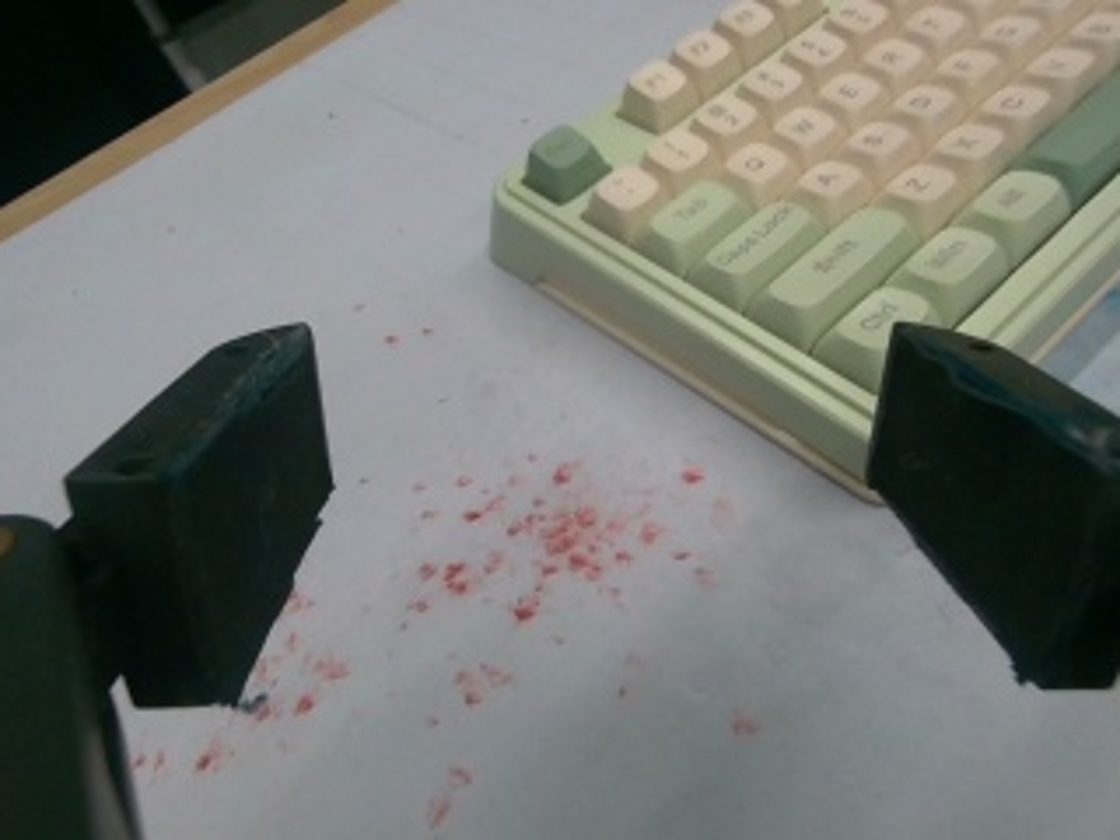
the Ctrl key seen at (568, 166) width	20 mm
